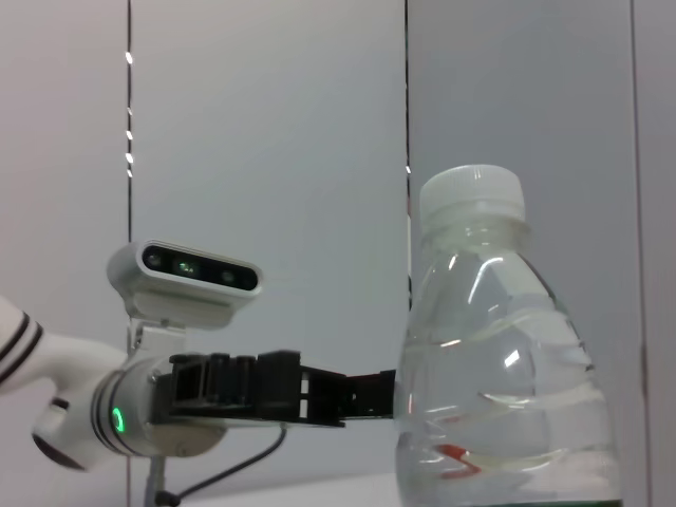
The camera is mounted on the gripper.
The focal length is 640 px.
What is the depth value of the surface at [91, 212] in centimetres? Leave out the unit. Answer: 83.0
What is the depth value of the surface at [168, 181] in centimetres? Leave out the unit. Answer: 86.8
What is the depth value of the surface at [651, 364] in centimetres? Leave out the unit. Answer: 61.1
